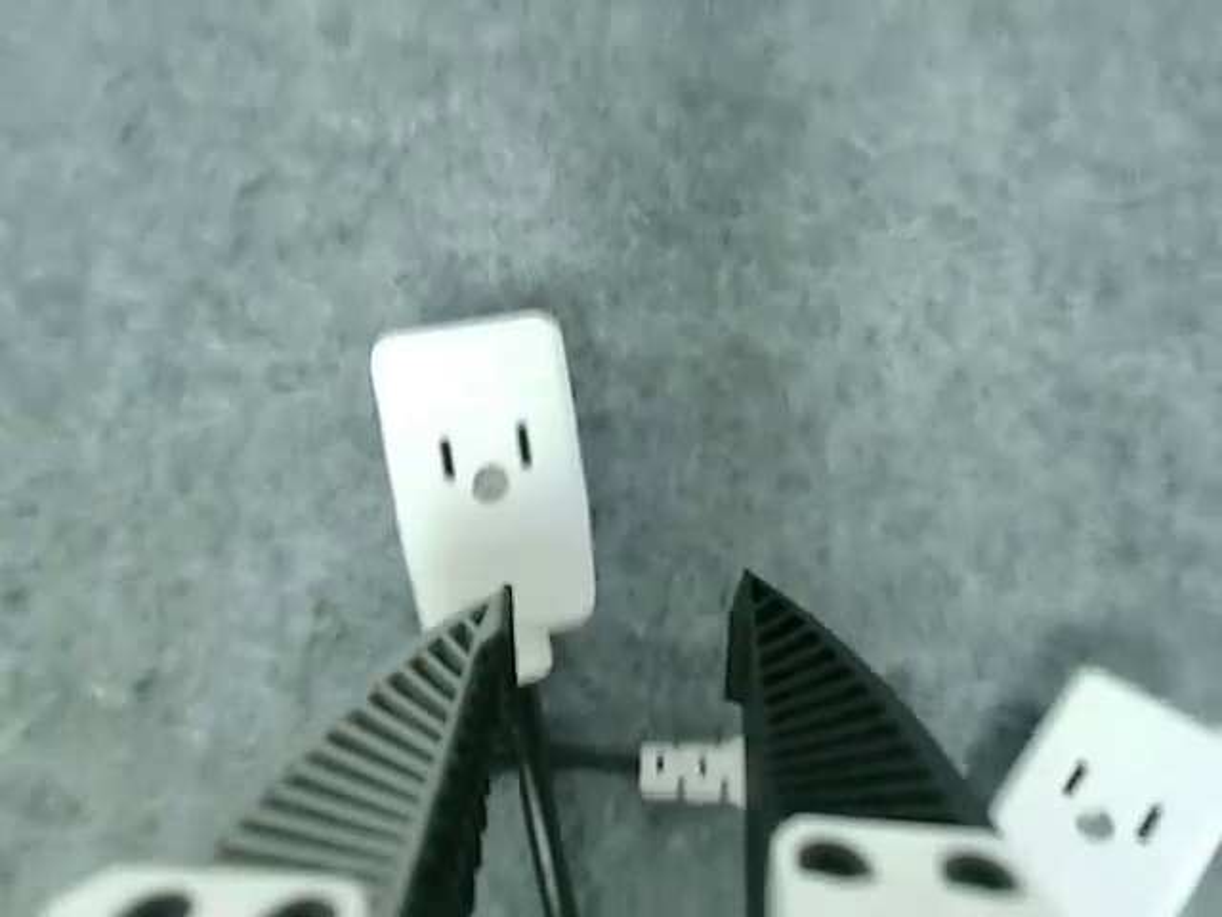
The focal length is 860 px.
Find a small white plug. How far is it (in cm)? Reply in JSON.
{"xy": [690, 770], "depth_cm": 15.1}
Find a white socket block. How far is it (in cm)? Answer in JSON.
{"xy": [484, 469], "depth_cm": 13.1}
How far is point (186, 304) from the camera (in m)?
0.147
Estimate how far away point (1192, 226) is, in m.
0.189
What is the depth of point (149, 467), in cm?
14.4
